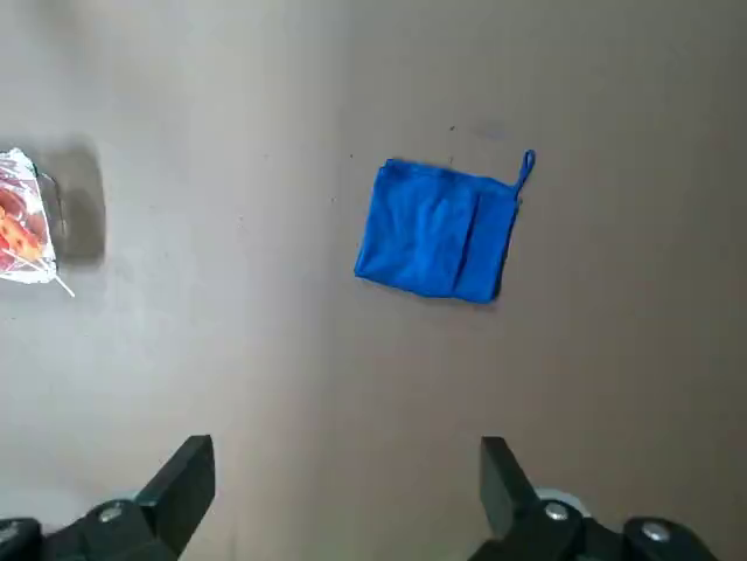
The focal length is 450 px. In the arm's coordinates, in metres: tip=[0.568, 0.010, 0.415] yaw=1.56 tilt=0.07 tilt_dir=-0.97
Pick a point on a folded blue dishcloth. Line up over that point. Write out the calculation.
Folded blue dishcloth: pixel (440, 229)
Going straight down, the gripper lands at: (389, 275)
Gap right in the picture: about 0.061 m
Gap up in the picture: about 0.055 m
Picture right, in the arm's axes = (cos(yaw), sin(yaw)) = (cos(1.56), sin(1.56)) = (0.011, 1.000)
Picture up, in the arm's axes = (-sin(yaw), cos(yaw)) = (-1.000, 0.011)
Move = gap right * picture right + gap up * picture up = 0.061 * (0.011, 1.000) + 0.055 * (-1.000, 0.011) = (-0.054, 0.062) m
Goal = tip + move = (0.568, 0.010) + (-0.054, 0.062) = (0.514, 0.072) m
Length of the move = sqrt((-0.054)^2 + 0.062^2) = 0.082 m
Lined up to begin with (within 0.02 m)? 0.082 >= 0.02, so no
